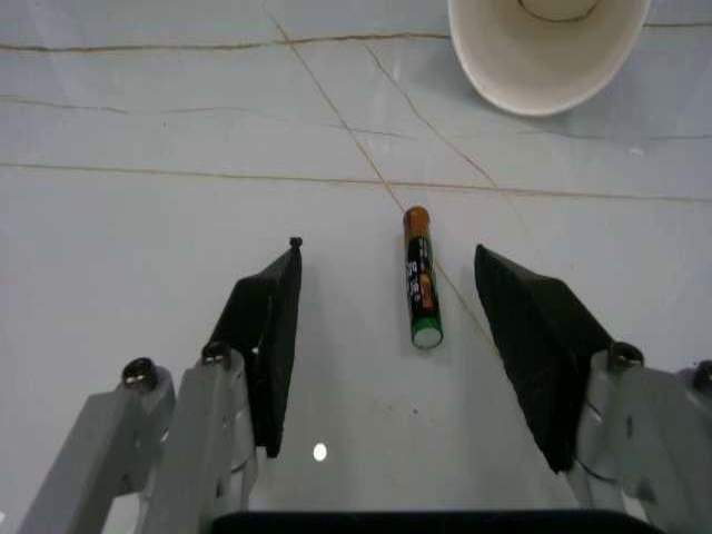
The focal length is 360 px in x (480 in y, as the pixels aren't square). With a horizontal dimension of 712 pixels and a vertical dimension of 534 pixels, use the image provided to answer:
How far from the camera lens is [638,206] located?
15.2 centimetres

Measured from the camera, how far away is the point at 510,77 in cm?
20.7

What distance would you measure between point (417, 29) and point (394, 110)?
84 mm

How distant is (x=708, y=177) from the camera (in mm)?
161

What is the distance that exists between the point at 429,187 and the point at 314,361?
81mm

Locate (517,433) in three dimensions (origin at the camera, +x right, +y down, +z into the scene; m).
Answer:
(0.049, 0.036, 0.104)

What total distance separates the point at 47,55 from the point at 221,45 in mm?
117

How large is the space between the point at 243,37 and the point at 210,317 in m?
0.181

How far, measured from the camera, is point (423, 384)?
0.113 metres

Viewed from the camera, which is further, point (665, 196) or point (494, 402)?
point (665, 196)

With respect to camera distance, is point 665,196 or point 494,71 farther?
point 494,71

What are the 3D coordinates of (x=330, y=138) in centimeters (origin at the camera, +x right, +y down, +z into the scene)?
(-1.0, -5.0, 18.3)

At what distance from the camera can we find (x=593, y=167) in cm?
16.6

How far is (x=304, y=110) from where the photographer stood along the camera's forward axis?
0.197 metres

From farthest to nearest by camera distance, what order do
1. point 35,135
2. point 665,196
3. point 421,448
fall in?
point 35,135 > point 665,196 > point 421,448

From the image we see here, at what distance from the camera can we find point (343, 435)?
4.14 inches

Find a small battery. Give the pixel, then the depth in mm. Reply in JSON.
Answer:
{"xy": [419, 276], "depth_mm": 121}

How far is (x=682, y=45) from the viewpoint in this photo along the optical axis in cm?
22.8
